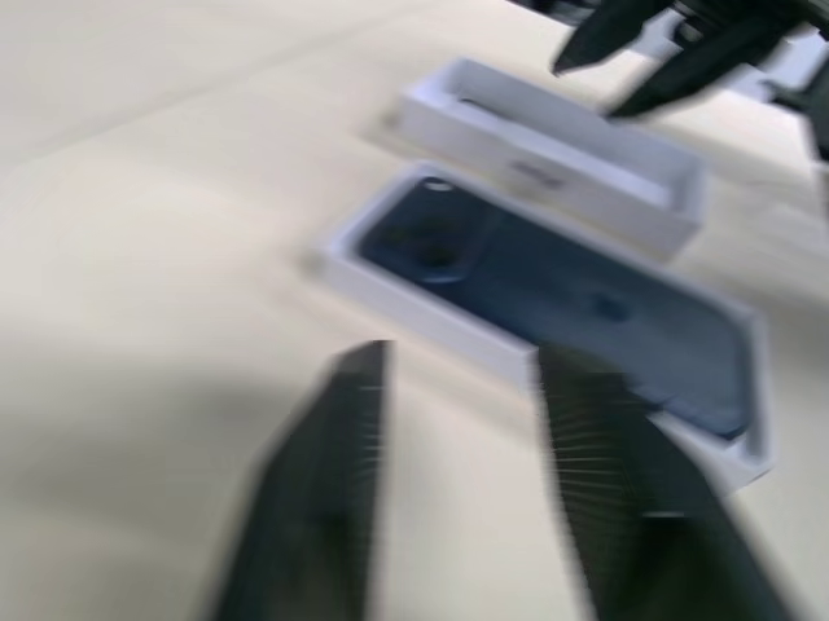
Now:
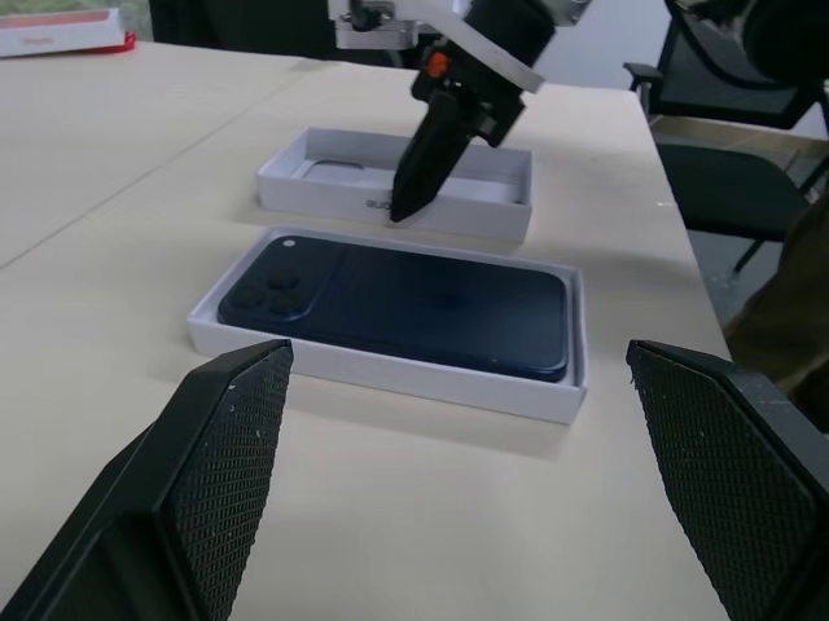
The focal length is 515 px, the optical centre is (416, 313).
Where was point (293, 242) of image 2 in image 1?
[445, 188]
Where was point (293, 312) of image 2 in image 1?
[440, 273]
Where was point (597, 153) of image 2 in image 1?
[756, 177]
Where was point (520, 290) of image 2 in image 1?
[689, 321]
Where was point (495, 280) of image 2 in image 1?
[663, 300]
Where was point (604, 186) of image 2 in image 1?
[763, 219]
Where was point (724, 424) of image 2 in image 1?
on the gripper
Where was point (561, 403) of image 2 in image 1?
[728, 472]
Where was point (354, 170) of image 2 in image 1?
[500, 120]
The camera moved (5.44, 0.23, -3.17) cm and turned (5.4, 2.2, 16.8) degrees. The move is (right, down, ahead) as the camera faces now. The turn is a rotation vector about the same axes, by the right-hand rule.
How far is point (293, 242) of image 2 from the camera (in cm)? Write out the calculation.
Match in image 1: (445, 188)
Lens distortion: small
With the camera's turn undone = (445, 188) rotated by (-5.4, -2.2, -16.8) degrees = (395, 238)
Disparity in x = 395 − 293 = 102 px
Pixels from centre = 395 − 416 = -21 px
Depth = (focal length × move right − pixels from centre × move ahead) ÷ disparity = (515 × 5.44 − (-21) × (-3.17)) ÷ 102 = (2801.6 − 66.57) ÷ 102 = 2735.03 ÷ 102 = 26.8 cm
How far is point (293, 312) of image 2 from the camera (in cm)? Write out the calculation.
Match in image 1: (440, 273)
Lens distortion: small
With the camera's turn undone = (440, 273) rotated by (-5.4, -2.2, -16.8) degrees = (415, 319)
Disparity in x = 415 − 293 = 122 px
Pixels from centre = 415 − 416 = -1 px
Depth = (focal length × move right − pixels from centre × move ahead) ÷ disparity = (515 × 5.44 − (-1) × (-3.17)) ÷ 122 = (2801.6 − 3.17) ÷ 122 = 2798.43 ÷ 122 = 22.9 cm
